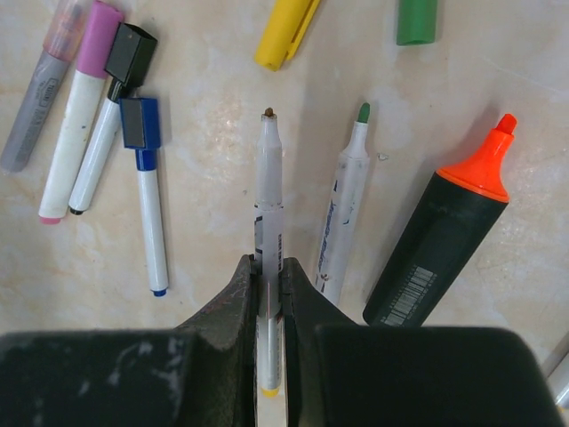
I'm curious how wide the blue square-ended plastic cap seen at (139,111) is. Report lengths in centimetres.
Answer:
Approximately 1.6 cm.
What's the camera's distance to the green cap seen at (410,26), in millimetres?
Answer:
Estimated at 117 mm.
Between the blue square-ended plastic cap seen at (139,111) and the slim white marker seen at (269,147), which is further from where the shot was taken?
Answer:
The blue square-ended plastic cap, I'd say.
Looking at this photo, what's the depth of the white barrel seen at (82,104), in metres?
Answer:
0.163 m.
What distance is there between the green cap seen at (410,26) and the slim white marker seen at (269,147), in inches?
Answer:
Straight line: 2.6 in.
